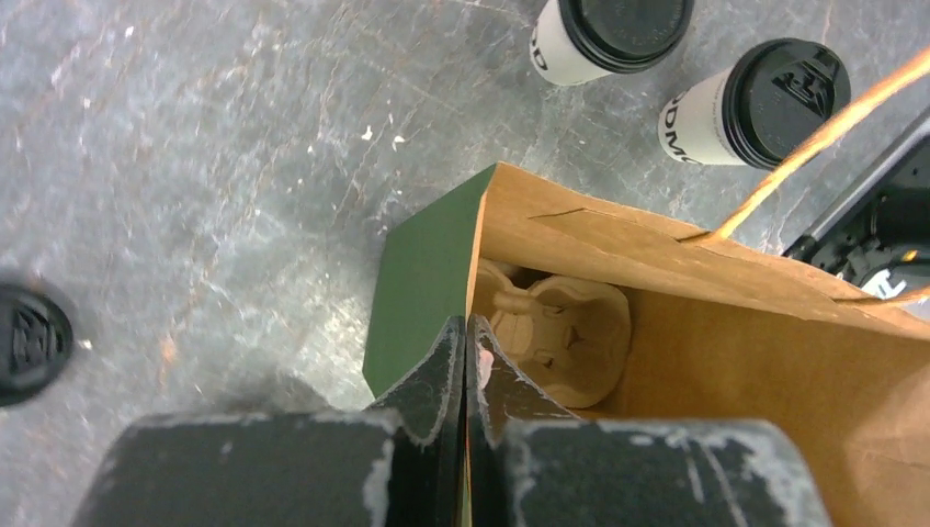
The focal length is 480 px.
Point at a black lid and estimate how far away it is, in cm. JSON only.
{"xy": [624, 32], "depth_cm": 29.0}
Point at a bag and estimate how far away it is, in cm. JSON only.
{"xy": [767, 343], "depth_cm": 24.8}
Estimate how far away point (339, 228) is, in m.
0.384
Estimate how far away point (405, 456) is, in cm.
3.9
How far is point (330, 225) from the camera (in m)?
0.383
